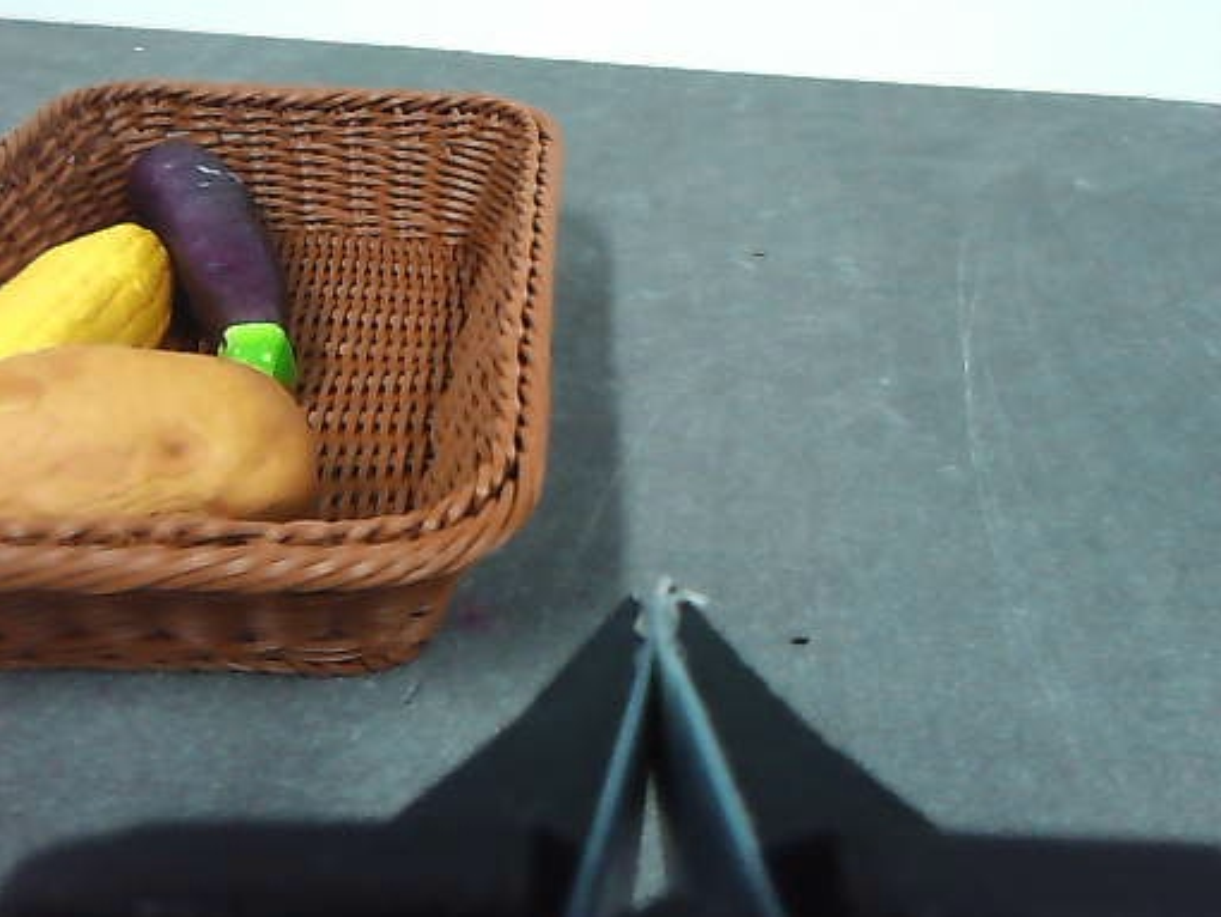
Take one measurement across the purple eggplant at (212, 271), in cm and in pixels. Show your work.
True size ≈ 3.2 cm
Endpoints: (182, 289), (268, 240)
Size in the image = sqrt((268 - 182)^2 + (289 - 240)^2) = 99 px
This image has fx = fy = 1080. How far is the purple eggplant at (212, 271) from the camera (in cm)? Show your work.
Depth = focal length * true size / size in the image = 1080 * 3.2 / 99 = 34.9 cm
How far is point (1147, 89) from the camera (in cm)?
72.3
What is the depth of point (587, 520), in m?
0.331
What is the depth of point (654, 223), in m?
0.514
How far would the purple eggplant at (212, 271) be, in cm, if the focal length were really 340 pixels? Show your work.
Depth = focal length * true size / size in the image = 340 * 3.2 / 99 = 11.0 cm
